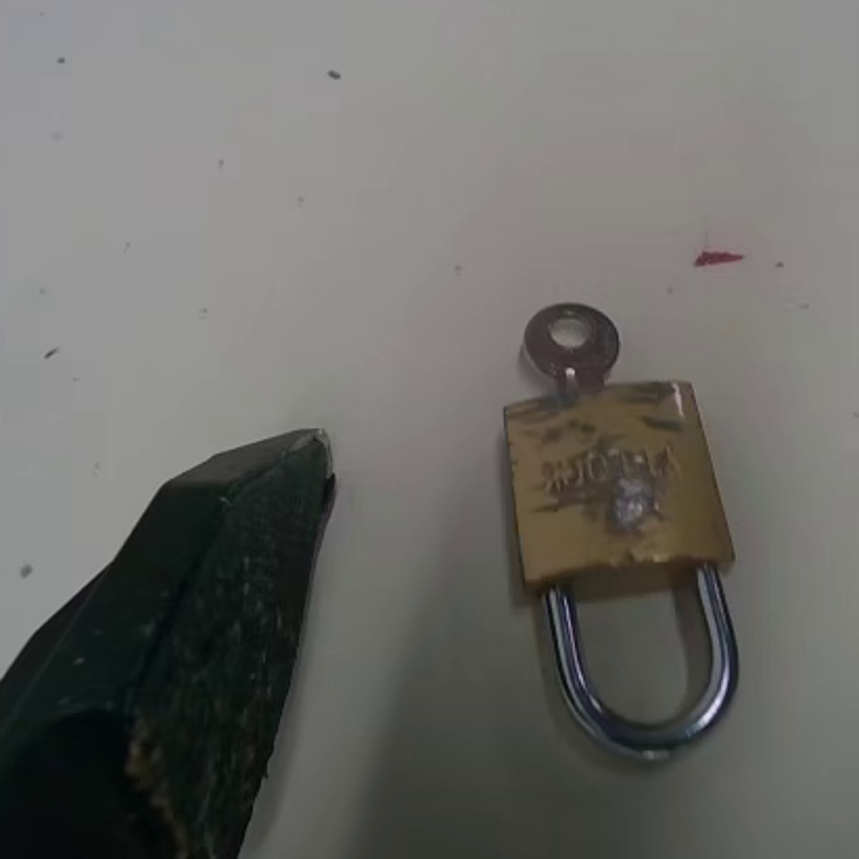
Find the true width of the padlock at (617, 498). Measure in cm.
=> 2.4 centimetres
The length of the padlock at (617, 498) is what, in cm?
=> 5.8 centimetres
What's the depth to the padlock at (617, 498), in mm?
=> 93 millimetres
